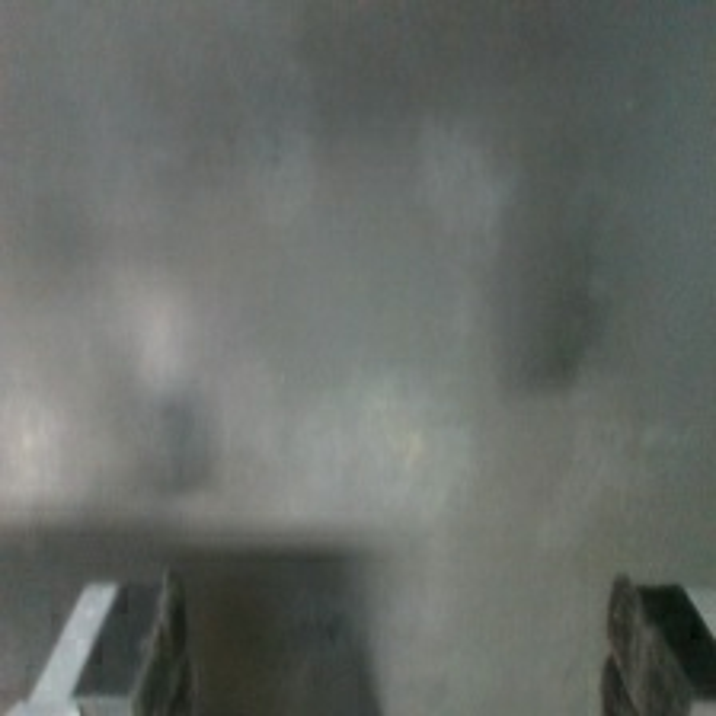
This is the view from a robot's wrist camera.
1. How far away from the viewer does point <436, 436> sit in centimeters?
9.7 centimeters
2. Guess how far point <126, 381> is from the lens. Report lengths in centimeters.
8.6 centimeters
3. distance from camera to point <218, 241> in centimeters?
8.1 centimeters
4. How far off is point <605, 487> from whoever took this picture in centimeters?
10.6 centimeters
